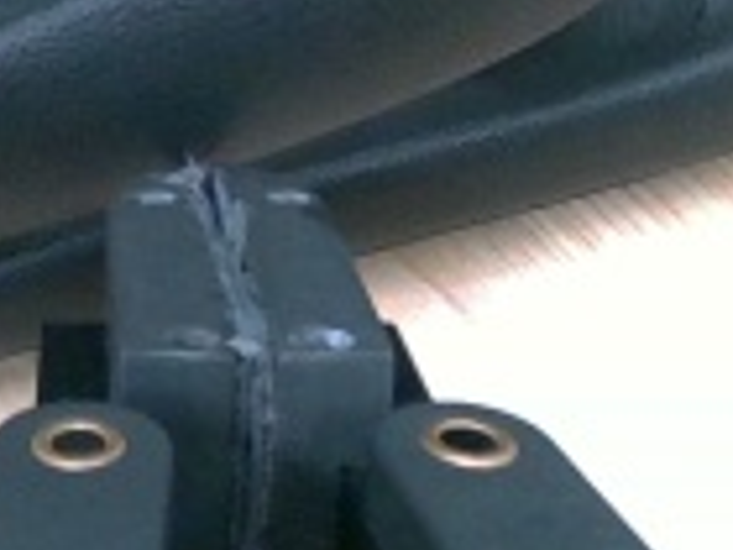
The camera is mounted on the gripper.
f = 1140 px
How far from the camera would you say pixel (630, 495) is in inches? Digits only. 5.4
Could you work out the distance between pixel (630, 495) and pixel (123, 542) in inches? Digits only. 3.4
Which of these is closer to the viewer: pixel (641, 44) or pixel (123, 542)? pixel (123, 542)
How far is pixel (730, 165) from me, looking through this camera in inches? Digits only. 6.1
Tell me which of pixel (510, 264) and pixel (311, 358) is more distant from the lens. pixel (510, 264)
